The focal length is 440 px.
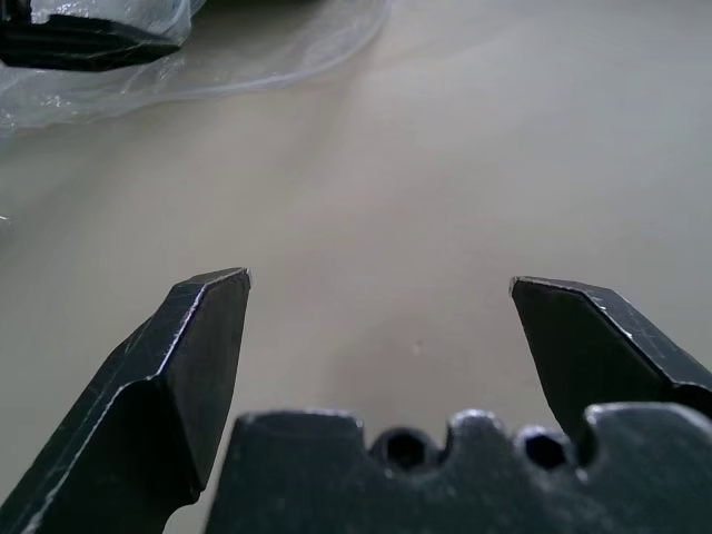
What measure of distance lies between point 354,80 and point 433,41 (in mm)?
50

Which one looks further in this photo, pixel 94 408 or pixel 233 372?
pixel 233 372

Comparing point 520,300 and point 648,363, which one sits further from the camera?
point 520,300

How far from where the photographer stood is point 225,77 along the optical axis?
0.246 metres

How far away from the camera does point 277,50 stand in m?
0.253

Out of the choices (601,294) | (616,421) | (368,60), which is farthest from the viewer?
(368,60)

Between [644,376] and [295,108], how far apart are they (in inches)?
7.96

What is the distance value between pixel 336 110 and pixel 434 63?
0.059m

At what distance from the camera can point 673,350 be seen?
63 mm

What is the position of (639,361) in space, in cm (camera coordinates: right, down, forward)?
(4.2, 1.4, 6.2)

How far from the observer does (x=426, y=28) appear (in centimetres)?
24.3

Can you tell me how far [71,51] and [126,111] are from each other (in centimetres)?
5.5

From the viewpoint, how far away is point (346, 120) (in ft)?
0.702

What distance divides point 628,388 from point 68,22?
0.233 meters

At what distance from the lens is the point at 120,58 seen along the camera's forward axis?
0.633 ft

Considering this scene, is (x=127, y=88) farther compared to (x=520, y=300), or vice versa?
(x=127, y=88)

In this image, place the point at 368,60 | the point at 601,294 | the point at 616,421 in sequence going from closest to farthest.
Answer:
the point at 616,421
the point at 601,294
the point at 368,60

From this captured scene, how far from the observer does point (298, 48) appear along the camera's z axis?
252mm

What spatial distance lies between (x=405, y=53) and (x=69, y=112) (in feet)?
0.619

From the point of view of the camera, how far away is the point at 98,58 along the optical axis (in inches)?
7.48

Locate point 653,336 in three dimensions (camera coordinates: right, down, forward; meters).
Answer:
(0.046, 0.011, 0.065)

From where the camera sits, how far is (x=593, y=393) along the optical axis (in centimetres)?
7.2

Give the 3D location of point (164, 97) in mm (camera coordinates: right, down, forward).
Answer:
(-103, -94, 241)
